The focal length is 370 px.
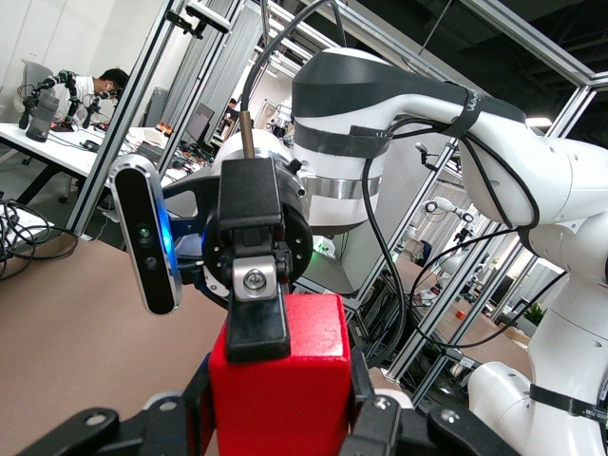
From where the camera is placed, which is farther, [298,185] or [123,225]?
[298,185]

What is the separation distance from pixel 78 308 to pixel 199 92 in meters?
1.033

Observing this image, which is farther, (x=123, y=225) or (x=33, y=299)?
(x=33, y=299)

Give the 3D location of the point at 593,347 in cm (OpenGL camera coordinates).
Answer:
(37.3, -15.0, -47.6)

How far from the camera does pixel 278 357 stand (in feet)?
0.391

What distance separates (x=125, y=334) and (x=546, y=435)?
774 mm

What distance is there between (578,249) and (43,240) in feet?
3.609

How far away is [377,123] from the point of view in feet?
1.145

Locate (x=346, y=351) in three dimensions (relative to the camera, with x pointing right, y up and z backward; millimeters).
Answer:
(13, -41, -126)

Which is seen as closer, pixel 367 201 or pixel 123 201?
pixel 123 201

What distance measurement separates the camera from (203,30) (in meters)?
0.941

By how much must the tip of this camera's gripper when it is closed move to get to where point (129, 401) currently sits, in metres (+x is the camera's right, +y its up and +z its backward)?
(-0.303, -0.237, -0.482)

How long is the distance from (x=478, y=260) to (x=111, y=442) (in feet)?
4.395

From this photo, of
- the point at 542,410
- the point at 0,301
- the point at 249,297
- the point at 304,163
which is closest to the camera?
the point at 249,297

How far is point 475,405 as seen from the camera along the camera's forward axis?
2.124ft

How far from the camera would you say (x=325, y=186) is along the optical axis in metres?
0.366

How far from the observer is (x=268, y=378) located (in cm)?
12.1

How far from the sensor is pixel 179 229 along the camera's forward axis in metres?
0.238

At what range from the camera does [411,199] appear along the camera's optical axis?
71.66 inches

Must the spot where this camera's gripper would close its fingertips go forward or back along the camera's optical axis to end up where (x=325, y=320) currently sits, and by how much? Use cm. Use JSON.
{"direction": "back", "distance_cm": 2.2}

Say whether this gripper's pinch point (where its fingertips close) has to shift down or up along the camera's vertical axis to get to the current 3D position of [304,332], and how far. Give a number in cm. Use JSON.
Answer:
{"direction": "up", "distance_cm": 2.5}

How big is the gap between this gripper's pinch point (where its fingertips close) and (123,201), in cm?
12.5

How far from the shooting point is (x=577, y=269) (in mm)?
447

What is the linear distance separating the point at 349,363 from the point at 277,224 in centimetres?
5.5

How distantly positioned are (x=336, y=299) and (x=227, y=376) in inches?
2.18

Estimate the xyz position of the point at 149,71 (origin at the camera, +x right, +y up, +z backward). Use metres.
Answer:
(-0.405, 0.413, -0.941)

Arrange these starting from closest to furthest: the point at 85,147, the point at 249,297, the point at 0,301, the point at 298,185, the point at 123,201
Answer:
the point at 249,297 < the point at 123,201 < the point at 298,185 < the point at 0,301 < the point at 85,147
